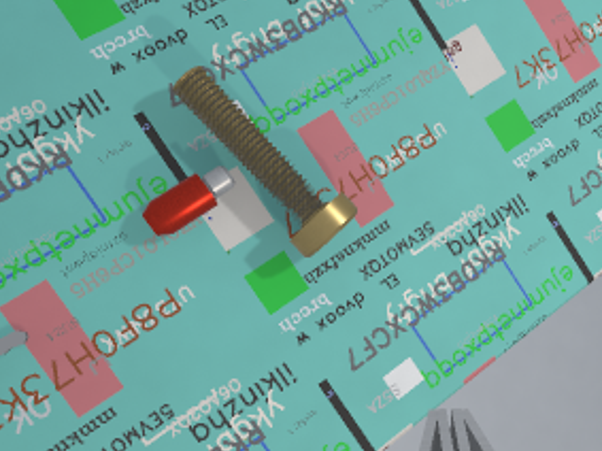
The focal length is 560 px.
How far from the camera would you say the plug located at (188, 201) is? 11.4 in
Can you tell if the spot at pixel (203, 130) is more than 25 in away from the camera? no
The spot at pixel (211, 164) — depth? 12.3 in
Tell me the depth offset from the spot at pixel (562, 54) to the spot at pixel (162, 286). -1.8 in
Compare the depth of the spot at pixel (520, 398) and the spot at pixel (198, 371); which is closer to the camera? the spot at pixel (198, 371)
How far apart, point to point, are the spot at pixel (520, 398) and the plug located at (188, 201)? 37.7 in
